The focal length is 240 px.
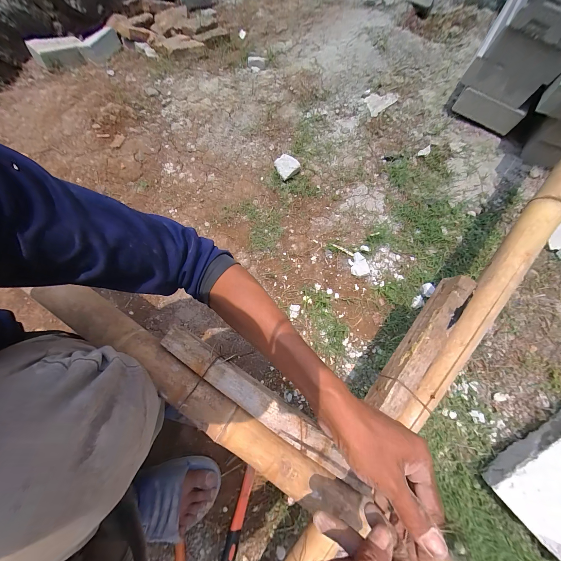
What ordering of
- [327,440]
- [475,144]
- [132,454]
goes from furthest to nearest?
1. [475,144]
2. [327,440]
3. [132,454]

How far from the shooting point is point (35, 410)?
141 mm

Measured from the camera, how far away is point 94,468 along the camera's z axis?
0.146 meters

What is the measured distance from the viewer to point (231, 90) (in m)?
0.882

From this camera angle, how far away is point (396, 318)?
2.242 feet

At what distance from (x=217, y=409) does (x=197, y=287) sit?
0.179m

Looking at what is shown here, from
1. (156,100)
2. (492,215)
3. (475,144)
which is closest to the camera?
(492,215)

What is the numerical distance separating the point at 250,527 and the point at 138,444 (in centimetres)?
49.8

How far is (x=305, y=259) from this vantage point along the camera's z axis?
727 mm

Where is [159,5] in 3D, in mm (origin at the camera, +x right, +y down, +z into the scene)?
(-634, -1440, 1274)

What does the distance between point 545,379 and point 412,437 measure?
0.594 m

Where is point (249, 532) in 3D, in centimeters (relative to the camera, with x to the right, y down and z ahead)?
(-6.3, 51.5, 49.7)

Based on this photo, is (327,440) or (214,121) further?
(214,121)

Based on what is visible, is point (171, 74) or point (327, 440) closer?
point (327, 440)

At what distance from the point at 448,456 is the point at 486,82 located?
1054 millimetres

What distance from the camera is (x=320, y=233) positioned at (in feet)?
2.477

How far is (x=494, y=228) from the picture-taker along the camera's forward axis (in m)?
0.712

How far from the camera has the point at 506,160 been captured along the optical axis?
0.790m

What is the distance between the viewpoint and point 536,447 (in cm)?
50.3

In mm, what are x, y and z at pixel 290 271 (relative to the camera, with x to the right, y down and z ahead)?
(29, -28, 725)

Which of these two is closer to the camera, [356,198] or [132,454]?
[132,454]

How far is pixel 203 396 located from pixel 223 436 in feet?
0.196

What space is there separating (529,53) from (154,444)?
1.328 meters
